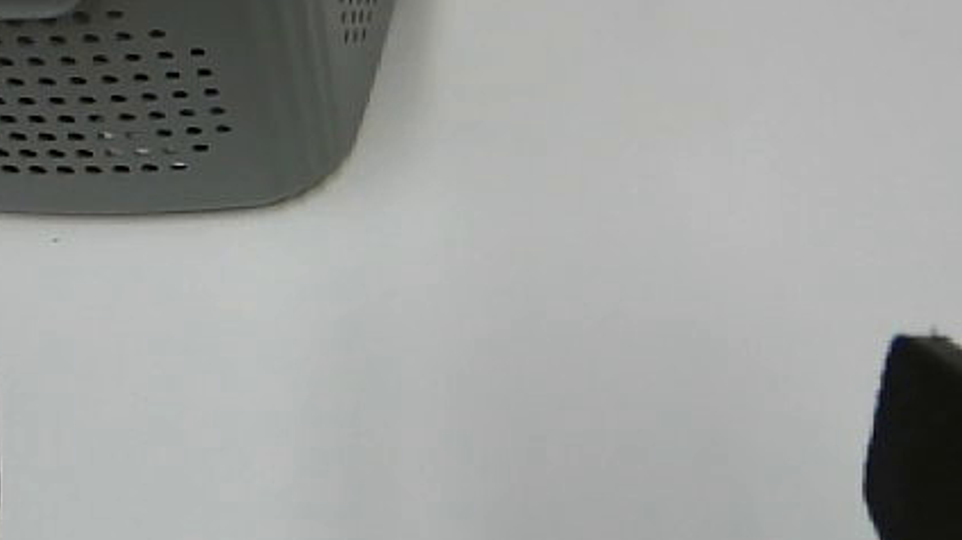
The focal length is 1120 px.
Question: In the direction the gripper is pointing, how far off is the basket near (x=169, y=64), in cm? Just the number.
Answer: 24.8

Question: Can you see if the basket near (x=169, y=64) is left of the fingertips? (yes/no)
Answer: Yes

